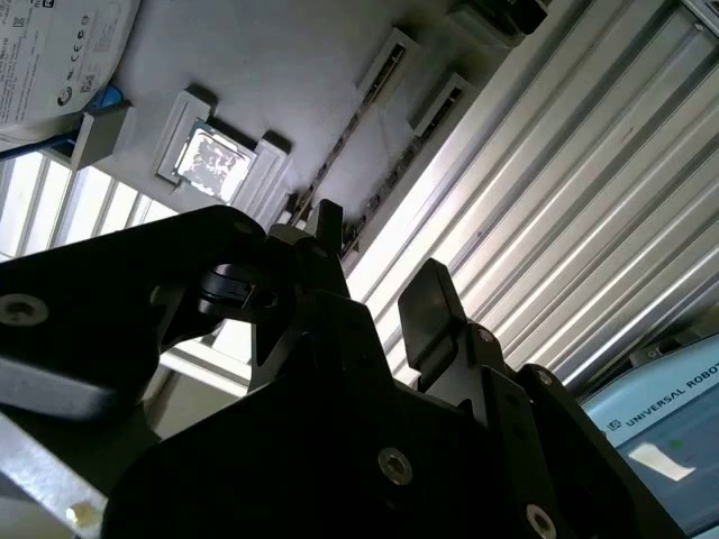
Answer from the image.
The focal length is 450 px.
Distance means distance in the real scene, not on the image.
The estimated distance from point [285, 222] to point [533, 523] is 0.233 meters.
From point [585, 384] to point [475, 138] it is 0.225 meters.
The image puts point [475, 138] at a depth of 0.261 meters.
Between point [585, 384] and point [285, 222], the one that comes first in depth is point [285, 222].
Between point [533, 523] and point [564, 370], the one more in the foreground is point [533, 523].
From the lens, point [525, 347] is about 0.336 meters away.
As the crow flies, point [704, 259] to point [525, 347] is 0.133 meters.
